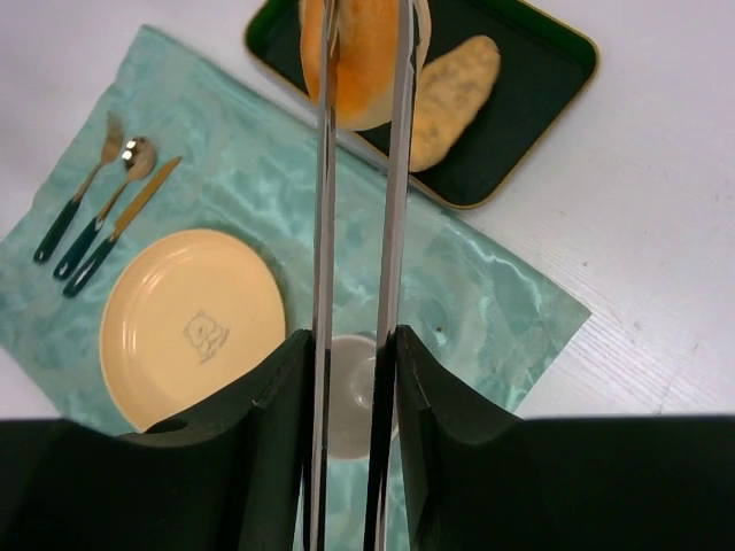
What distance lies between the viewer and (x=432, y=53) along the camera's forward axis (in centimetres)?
42.2

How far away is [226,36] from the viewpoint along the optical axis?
491 millimetres

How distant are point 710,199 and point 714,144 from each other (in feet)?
0.15

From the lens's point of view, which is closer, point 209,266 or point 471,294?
point 471,294

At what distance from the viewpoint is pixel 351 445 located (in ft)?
0.99

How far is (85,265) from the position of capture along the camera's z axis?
0.48m

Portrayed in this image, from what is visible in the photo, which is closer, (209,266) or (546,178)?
(546,178)

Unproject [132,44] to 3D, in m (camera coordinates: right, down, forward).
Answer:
(-0.273, -0.270, 0.516)

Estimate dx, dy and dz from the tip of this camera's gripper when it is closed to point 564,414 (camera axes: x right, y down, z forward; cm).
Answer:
(15.7, 8.7, 20.2)

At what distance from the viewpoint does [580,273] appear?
0.36 metres

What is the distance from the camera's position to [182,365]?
43.7 cm

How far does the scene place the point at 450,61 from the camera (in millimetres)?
372

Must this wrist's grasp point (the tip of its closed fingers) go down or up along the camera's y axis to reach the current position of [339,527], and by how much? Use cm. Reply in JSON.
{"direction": "down", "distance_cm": 19.0}

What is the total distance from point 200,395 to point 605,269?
374mm

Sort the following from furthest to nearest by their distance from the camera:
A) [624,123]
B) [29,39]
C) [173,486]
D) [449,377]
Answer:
[29,39] > [624,123] > [449,377] > [173,486]

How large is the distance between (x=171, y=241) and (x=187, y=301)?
6.0 cm

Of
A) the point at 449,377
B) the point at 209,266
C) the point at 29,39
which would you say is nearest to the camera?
the point at 449,377

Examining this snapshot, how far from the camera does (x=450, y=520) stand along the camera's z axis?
57mm

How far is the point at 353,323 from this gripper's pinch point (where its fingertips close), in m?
0.26

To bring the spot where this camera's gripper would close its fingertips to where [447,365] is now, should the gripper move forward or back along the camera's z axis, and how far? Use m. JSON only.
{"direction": "forward", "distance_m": 0.228}

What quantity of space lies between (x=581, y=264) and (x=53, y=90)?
620mm

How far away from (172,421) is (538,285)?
13.11 inches

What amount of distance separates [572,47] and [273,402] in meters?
0.42

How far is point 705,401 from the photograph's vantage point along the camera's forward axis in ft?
1.08

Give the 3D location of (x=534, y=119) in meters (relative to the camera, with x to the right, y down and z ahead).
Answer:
(0.143, -0.138, 0.391)

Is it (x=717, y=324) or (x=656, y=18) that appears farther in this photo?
(x=656, y=18)

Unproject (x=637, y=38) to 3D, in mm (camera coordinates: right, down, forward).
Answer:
(227, -204, 380)
